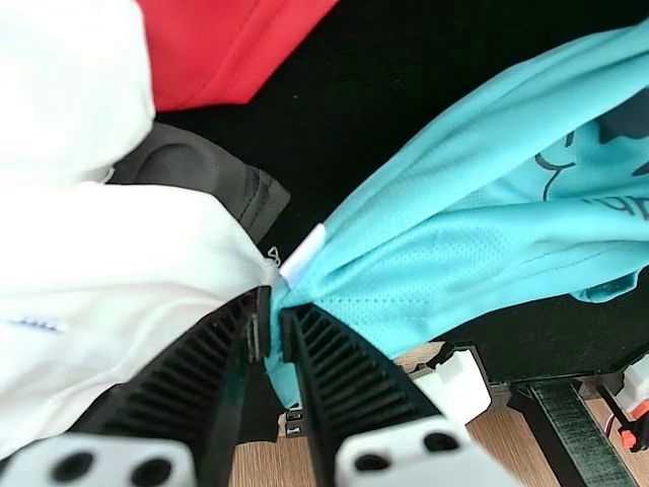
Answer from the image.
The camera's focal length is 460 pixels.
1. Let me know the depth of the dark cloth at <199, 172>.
15.7 cm, roughly.
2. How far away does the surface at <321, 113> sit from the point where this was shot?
The camera is 16.9 cm from the surface at <321, 113>.
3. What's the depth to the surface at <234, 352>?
I'd estimate 10.6 cm.
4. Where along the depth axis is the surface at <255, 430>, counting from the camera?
I'd estimate 29.0 cm.
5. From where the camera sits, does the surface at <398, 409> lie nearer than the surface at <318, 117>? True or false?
true
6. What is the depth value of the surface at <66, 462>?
The surface at <66, 462> sits about 7.0 cm away.
